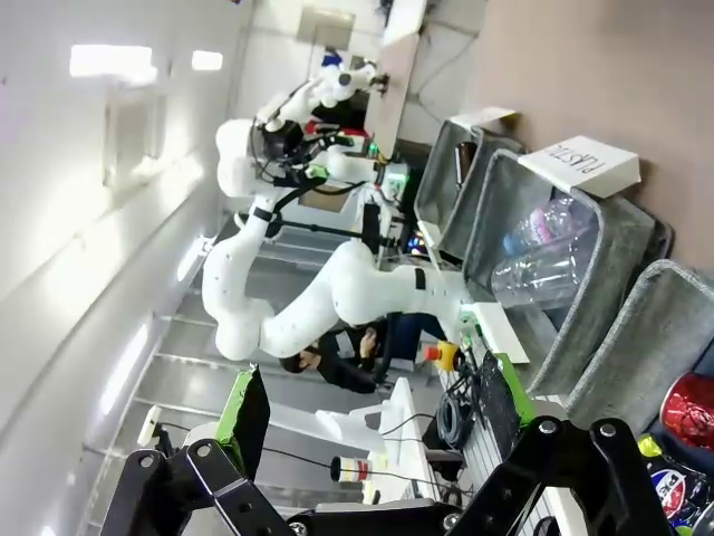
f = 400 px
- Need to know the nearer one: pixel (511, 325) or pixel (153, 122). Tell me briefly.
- Of pixel (511, 325) and pixel (153, 122), the shallower in depth is pixel (511, 325).
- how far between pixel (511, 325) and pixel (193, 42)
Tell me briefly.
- The vector from pixel (511, 325) to pixel (193, 42) has a length of 4.23 metres.
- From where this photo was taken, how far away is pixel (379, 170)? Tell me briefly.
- Seen from the camera, pixel (379, 170) lies at a depth of 2.03 metres.
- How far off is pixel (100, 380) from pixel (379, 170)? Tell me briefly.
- The distance separating pixel (379, 170) and pixel (100, 380) is roughly 2.60 metres.
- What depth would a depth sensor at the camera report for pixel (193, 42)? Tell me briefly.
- Pixel (193, 42) has a depth from the camera of 3.43 metres.
